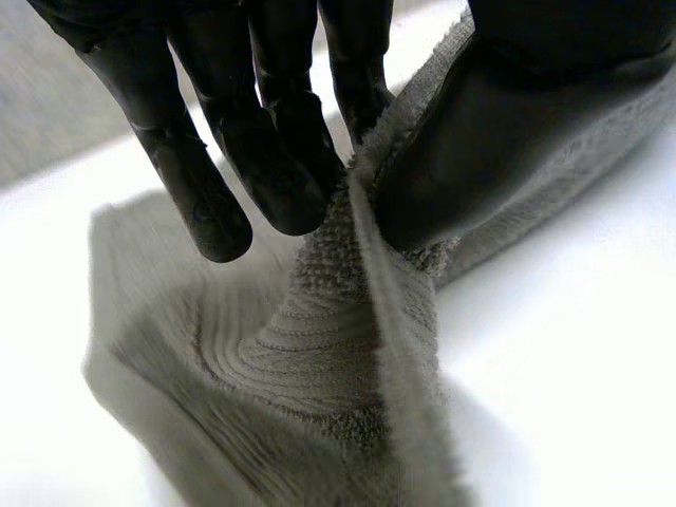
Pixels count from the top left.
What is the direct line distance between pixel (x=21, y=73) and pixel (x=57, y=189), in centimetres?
Around 18 centimetres, point to point.

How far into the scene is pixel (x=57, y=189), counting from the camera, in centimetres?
The depth is 48 centimetres.

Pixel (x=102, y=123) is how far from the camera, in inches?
Roughly 24 inches.

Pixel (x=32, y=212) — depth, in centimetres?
That's 44 centimetres.

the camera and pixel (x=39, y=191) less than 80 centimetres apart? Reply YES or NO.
YES

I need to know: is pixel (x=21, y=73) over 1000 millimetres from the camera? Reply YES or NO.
NO

